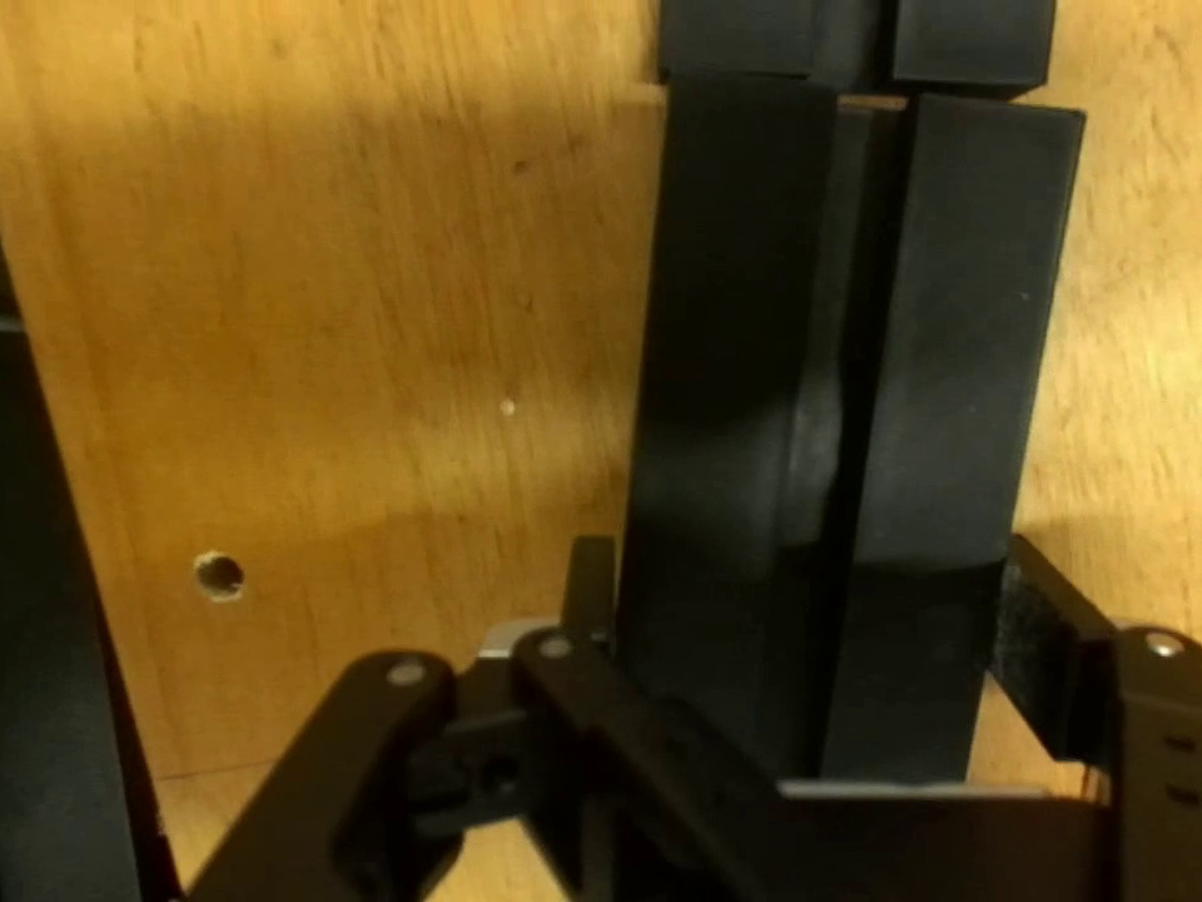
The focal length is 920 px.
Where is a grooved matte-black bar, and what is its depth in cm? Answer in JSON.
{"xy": [996, 148], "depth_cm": 13.9}
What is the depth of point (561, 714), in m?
0.105
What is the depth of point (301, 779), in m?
0.092
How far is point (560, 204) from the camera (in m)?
0.169
